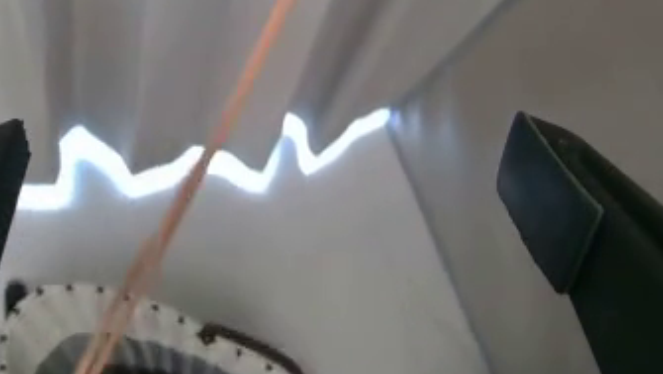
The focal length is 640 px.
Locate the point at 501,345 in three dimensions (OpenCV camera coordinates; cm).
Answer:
(31.9, 30.5, 133.9)

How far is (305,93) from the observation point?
1.31 metres

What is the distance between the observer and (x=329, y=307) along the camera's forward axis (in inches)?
51.71

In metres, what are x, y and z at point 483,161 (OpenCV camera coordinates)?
(0.286, -0.053, 1.318)

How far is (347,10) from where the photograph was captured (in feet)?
3.59

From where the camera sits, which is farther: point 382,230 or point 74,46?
point 382,230

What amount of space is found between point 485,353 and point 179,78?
0.82 m

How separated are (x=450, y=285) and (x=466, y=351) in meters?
0.13

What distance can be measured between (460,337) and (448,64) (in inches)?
21.96

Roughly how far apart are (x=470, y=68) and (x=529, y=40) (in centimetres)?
14.8

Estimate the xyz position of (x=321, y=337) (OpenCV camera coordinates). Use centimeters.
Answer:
(-2.6, 29.1, 128.3)

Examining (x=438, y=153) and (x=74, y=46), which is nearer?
(x=74, y=46)

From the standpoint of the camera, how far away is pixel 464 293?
140.5 cm

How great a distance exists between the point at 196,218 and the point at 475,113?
0.59 m

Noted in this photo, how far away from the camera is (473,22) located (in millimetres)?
1254

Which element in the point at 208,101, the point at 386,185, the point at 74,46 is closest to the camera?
the point at 74,46

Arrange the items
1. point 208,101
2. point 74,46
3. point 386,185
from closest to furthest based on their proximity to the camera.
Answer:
point 74,46 < point 208,101 < point 386,185

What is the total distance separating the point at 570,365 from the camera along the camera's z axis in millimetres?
1208

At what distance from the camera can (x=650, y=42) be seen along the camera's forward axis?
3.357ft

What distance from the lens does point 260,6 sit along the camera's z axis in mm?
974

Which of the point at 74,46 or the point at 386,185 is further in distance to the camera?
the point at 386,185

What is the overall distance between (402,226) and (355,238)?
0.12m

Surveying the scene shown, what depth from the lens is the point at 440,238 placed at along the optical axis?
4.762 feet
